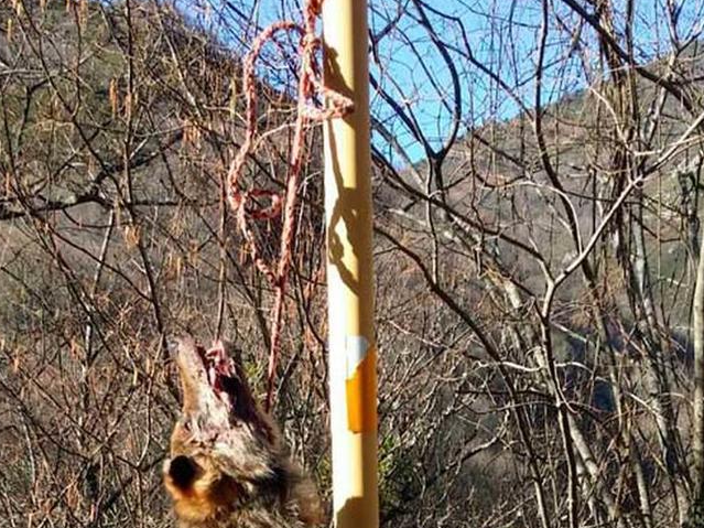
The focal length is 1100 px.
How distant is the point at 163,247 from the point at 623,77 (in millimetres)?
2097

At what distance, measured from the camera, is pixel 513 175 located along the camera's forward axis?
4.37 meters

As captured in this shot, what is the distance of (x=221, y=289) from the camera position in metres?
4.49

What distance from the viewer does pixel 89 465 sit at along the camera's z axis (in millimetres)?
4826

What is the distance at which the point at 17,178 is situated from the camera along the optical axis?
439 centimetres

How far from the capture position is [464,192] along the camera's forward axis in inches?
174

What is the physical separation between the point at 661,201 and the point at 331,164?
134 inches

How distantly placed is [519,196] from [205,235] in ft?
4.53

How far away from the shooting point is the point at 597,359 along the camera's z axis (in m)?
4.78

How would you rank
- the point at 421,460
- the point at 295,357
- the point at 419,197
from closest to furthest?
the point at 419,197, the point at 295,357, the point at 421,460

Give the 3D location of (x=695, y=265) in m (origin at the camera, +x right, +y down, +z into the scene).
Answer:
(1.38, 0.00, 4.51)

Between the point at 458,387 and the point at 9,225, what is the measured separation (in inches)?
94.7

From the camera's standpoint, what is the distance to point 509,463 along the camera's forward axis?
7189 mm

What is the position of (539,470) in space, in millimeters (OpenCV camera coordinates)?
(807, 889, 4804)

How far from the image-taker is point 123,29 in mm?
4435

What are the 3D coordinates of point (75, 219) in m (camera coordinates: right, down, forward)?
(-1.40, -0.22, 5.51)

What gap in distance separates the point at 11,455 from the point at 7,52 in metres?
1.94

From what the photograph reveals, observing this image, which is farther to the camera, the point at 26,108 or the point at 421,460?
the point at 421,460

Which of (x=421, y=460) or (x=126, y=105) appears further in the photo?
(x=421, y=460)

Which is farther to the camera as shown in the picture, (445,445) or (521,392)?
(445,445)

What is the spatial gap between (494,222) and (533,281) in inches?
19.4

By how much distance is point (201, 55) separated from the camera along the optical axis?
14.2 ft

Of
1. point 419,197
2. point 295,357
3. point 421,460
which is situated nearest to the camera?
point 419,197
